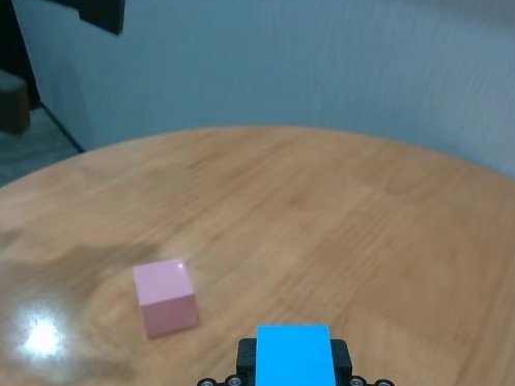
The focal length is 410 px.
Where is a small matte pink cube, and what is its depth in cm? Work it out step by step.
Pixel: (165, 292)
Edges: (158, 261), (173, 330)
Size in pixels = √((173 − 158)² + (330 − 261)²) = 71 px
Real size ≈ 4.1 cm
Depth = focal length × real size / size in pixels = 410 × 4.1 / 71 = 23.7 cm
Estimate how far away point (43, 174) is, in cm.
35.6
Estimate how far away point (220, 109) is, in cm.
77.9
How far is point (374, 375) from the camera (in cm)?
22.9
